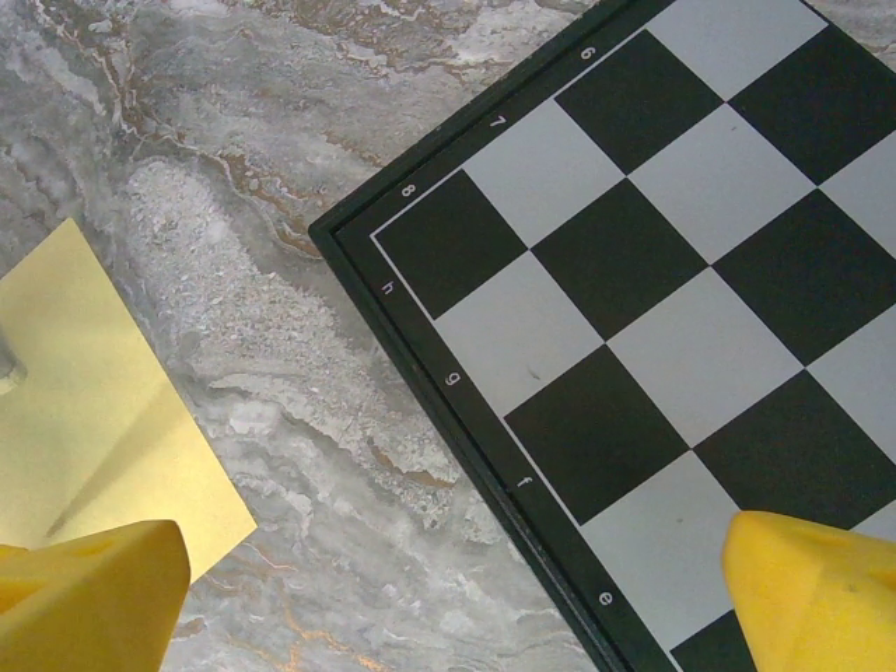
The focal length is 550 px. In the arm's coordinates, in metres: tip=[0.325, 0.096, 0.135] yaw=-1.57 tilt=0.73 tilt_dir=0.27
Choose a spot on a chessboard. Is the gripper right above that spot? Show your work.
Chessboard: at (658, 280)
Going straight down, the gripper lands at: (513, 514)
Gap right in the picture ≈ 0.049 m
Gap up in the picture ≈ 0.069 m
Picture right, in the arm's axes = (cos(yaw), sin(yaw)) = (cos(-1.57), sin(-1.57)) = (0.001, -1.000)
Picture up, in the arm's axes = (-sin(yaw), cos(yaw)) = (1.000, 0.001)
Move = gap right · picture right + gap up · picture up = 0.049 · (0.001, -1.000) + 0.069 · (1.000, 0.001) = (0.069, -0.049) m
New position = tip + move = (0.325, 0.096) + (0.069, -0.049) = (0.394, 0.047) m
Length of the move = √(0.069² + (-0.049)²) = 0.085 m
Lined up (within 0.02 m)? 0.085 ≥ 0.02, so no
